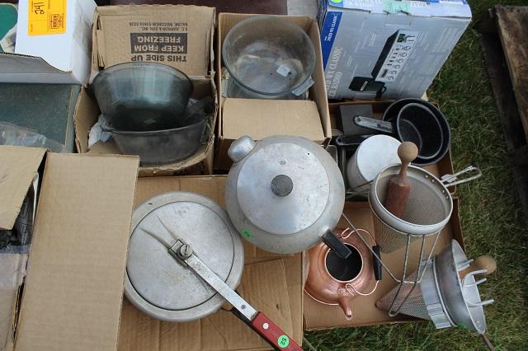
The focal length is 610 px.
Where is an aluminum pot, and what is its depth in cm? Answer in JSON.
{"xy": [285, 194], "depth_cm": 103.0}
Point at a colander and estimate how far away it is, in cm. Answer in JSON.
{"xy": [442, 292], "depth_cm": 118.6}
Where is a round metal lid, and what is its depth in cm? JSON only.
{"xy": [166, 271], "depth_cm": 107.9}
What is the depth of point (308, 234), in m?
1.068
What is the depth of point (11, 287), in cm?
88.0
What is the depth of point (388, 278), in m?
1.396
